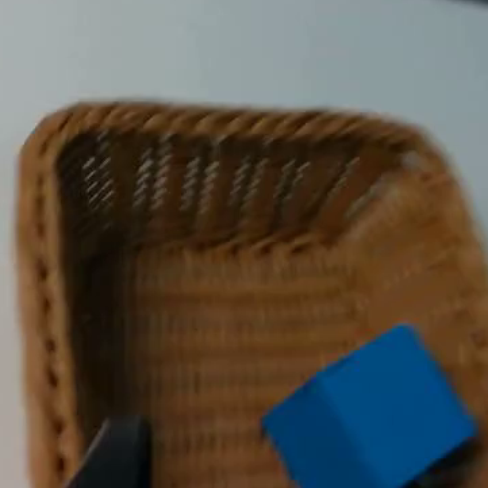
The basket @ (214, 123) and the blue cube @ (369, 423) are 134 millimeters apart.
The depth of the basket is 344 millimeters.
